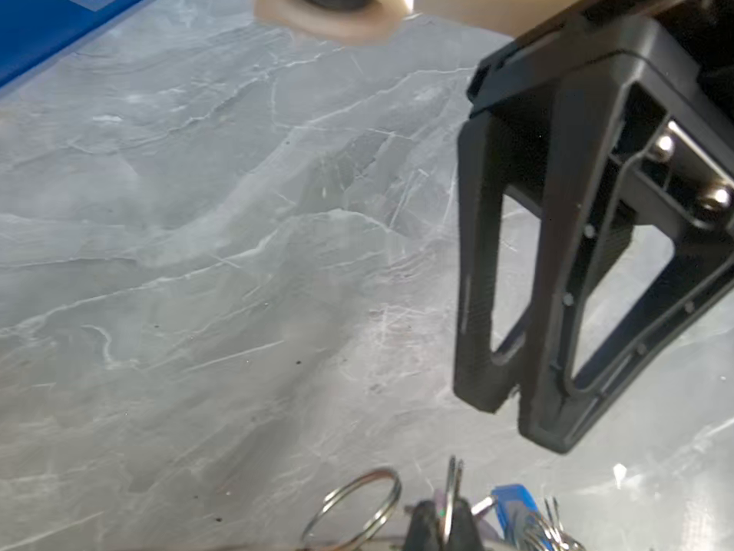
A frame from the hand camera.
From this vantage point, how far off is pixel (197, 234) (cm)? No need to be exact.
41 centimetres
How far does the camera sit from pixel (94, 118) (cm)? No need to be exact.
49 centimetres
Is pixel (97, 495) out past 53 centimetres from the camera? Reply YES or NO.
NO
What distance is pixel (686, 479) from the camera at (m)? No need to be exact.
0.30 metres
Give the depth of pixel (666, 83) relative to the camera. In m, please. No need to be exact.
0.10 metres
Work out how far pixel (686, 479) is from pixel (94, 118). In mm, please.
532 millimetres
